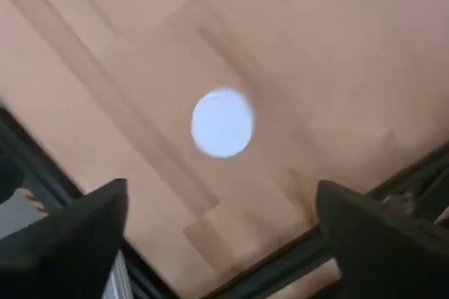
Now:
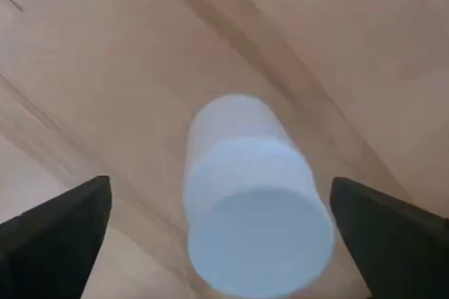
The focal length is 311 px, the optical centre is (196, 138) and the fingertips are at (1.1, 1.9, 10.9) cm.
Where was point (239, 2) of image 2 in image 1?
[230, 36]
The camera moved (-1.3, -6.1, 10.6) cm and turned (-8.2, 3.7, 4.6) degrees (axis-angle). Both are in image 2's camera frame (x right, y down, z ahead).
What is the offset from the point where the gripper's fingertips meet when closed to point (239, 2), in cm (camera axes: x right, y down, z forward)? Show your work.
Match in image 1: (230, 36)
Lens distortion: small
Corrected for the turn = (230, 36) rotated by (8.2, -3.7, -4.6) degrees = (201, -17)
Shift in x = 201 - 239 = -38 px
Pixels from centre = 201 - 196 = 5 px
Depth = (focal length · move right - pixels from centre · move ahead) / shift = (311 · (-1.3) - 5 · 10.6) / (-38) = (-404.3 - 53) / (-38) = -457.3 / (-38) = 12.0 cm
Right of the camera = (x - centre x) · depth / focal length = (239 - 196) · 12.0 / 311 = 1.7 cm
Down from the camera = (y - centre y) · depth / focal length = (2 - 138) · 12.0 / 311 = -5.2 cm
From the fingertips = (right, down, depth) - fingertips = (1.7, -5.2, 12.0) - (1.1, 1.9, 10.9) = (0.6, -7.1, 1.1) cm
Between the fingers? no
